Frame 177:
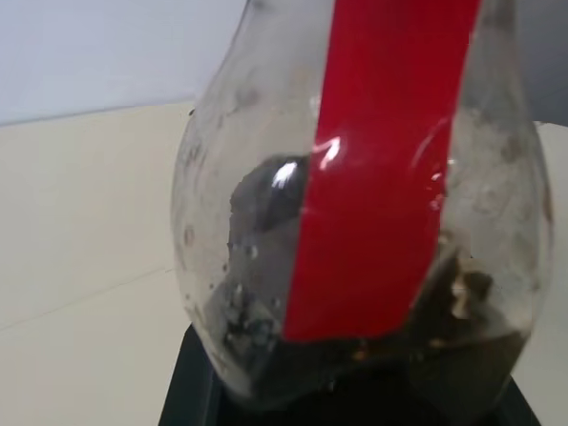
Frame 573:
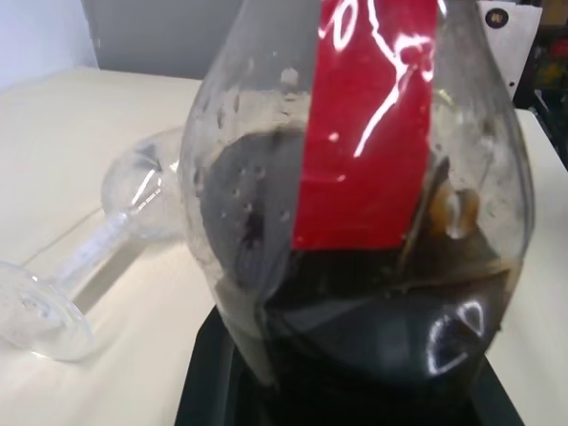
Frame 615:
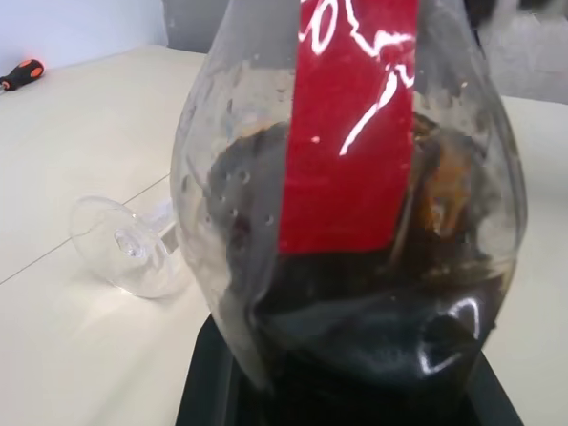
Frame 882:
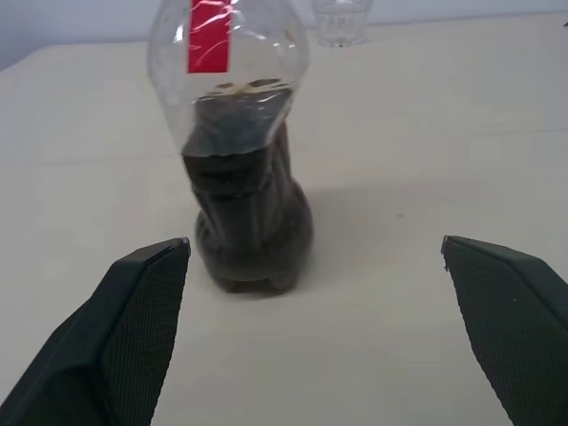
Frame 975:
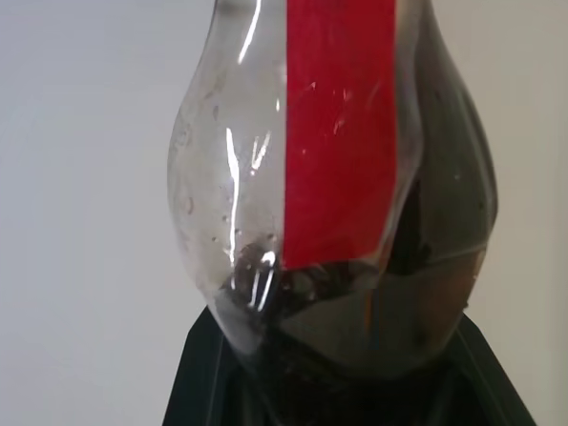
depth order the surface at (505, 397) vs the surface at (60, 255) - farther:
The surface at (60, 255)
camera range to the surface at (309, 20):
8 cm
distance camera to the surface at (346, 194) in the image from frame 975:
8 cm
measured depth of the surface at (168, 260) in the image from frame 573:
27 cm
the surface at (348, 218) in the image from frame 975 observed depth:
8 cm
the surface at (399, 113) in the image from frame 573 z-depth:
8 cm
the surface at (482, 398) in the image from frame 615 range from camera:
6 cm
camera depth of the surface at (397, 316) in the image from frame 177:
8 cm
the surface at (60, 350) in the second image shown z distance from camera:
20 cm
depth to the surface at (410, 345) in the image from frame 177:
7 cm
